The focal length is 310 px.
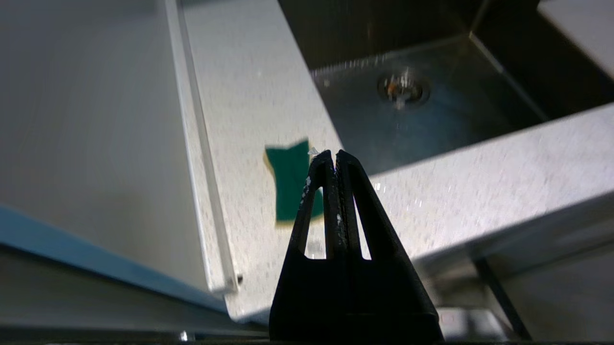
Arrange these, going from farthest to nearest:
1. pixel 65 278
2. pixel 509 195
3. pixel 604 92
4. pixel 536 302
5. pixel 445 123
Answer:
pixel 536 302
pixel 445 123
pixel 604 92
pixel 509 195
pixel 65 278

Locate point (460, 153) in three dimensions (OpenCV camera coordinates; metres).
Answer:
(0.183, -0.030, 0.365)

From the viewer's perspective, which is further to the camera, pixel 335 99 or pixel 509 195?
pixel 335 99

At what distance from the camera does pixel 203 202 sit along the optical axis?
30.0 centimetres

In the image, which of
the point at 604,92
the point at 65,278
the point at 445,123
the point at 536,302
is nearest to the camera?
the point at 65,278

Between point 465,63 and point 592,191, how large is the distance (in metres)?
0.49

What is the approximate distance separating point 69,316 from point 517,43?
853 millimetres

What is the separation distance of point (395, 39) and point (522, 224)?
529 mm

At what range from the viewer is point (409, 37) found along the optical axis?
71.7 cm

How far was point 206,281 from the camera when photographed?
0.26m

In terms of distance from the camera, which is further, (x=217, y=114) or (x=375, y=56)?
(x=375, y=56)

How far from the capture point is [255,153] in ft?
1.19

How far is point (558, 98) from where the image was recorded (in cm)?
60.8

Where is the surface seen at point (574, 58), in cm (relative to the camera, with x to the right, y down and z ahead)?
(41.9, -18.7, 47.6)

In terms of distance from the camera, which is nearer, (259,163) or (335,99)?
(259,163)

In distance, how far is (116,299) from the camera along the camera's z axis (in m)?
0.18

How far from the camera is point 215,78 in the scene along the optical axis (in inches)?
15.91

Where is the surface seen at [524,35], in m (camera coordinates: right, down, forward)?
(0.460, -0.303, 0.645)

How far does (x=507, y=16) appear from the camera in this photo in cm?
66.6

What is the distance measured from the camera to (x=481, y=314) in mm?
832

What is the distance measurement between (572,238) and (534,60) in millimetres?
407

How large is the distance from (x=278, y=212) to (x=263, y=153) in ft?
0.25

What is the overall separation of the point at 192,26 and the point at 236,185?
0.872ft
